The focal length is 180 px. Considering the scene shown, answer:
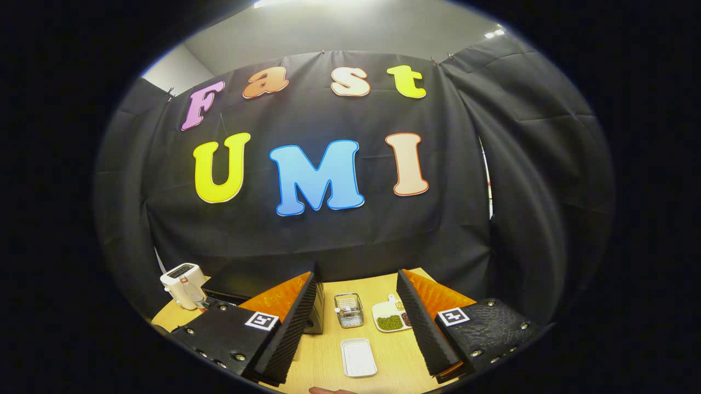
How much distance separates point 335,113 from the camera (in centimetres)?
65.7

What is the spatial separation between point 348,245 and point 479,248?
64.8 cm

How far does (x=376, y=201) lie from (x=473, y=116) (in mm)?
710

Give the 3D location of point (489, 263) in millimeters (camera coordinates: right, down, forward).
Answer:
(704, 362, 630)

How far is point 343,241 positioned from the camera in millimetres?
685

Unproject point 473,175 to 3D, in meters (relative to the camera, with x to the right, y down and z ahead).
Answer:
(0.577, -0.134, 0.674)

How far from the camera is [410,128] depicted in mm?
702

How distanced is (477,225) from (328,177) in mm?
732

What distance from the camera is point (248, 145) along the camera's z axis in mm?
603

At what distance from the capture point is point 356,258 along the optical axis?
0.692 m

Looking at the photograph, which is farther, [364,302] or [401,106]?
[401,106]

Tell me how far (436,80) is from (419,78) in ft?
0.346

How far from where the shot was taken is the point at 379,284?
62.2cm

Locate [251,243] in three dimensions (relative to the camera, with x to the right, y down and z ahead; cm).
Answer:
(-41.4, 19.9, 62.3)

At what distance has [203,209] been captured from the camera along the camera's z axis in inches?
22.37

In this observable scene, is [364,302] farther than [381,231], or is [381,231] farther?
[381,231]

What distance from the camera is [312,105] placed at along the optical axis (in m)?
0.639

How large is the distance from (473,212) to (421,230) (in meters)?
0.282

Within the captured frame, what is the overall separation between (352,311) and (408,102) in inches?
39.39

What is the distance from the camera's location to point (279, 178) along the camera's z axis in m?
0.638
